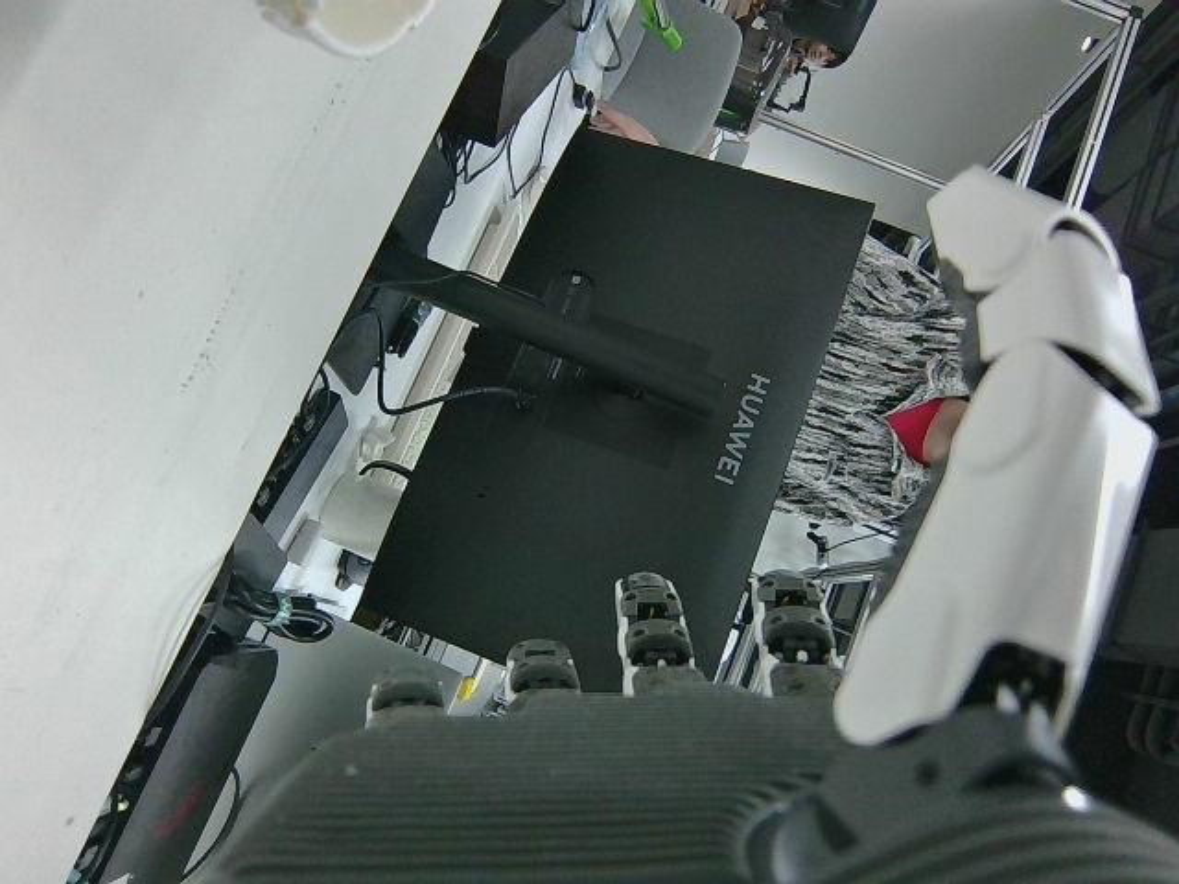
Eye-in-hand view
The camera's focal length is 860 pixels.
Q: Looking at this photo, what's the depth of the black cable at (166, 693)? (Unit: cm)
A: 50.4 cm
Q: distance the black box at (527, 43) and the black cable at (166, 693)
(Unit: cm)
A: 56.2 cm
